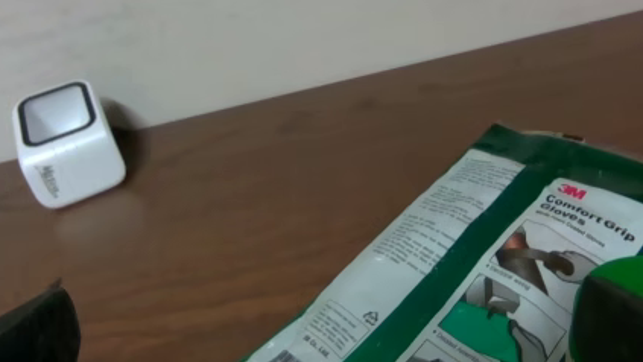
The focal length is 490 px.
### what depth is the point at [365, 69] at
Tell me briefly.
About 614 mm.

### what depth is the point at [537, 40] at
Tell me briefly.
About 606 mm.

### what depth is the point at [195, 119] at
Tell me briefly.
About 610 mm.

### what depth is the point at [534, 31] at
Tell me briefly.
About 616 mm.

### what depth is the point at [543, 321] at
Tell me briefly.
About 247 mm.

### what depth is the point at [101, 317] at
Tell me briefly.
About 357 mm.

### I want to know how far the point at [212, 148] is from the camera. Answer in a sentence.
The camera is 539 mm from the point at [212, 148].

